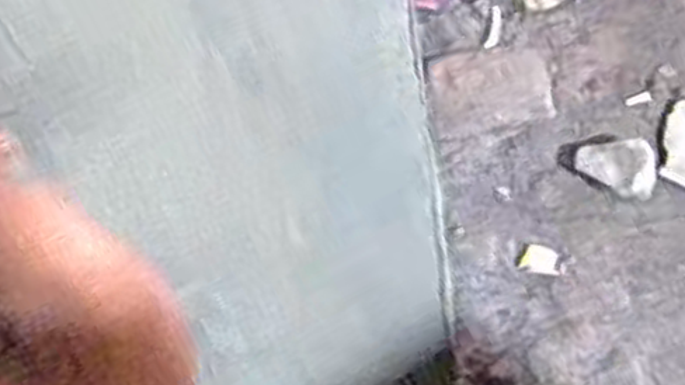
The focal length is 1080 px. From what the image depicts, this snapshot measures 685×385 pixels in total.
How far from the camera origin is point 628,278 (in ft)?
3.25

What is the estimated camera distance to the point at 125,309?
20.8cm

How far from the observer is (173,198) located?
32.3 cm

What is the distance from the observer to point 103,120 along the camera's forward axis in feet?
0.97

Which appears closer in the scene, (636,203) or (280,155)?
(280,155)

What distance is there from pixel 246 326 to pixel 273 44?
4.92 inches

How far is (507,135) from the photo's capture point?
3.701 feet

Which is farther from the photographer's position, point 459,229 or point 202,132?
point 459,229

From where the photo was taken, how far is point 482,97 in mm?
1156

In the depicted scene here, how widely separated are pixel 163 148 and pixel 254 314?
8.6 cm

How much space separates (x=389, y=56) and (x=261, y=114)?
3.9cm

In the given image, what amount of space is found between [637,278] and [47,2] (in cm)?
81.1

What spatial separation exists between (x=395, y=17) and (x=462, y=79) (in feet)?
2.92

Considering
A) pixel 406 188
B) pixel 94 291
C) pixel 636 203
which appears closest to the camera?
pixel 94 291

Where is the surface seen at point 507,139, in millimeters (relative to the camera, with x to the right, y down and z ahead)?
(173, -55, 1123)

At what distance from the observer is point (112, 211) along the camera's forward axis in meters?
0.32

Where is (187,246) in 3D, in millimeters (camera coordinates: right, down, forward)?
(-48, 17, 341)

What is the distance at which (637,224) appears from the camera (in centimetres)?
103.0

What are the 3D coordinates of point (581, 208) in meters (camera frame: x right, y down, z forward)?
(0.236, 0.016, 1.053)

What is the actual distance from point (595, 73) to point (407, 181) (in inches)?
35.02

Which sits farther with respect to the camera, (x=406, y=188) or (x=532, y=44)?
(x=532, y=44)

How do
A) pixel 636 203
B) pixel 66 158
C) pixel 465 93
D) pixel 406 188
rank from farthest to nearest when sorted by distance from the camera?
pixel 465 93 → pixel 636 203 → pixel 406 188 → pixel 66 158

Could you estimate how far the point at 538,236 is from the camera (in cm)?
104.3
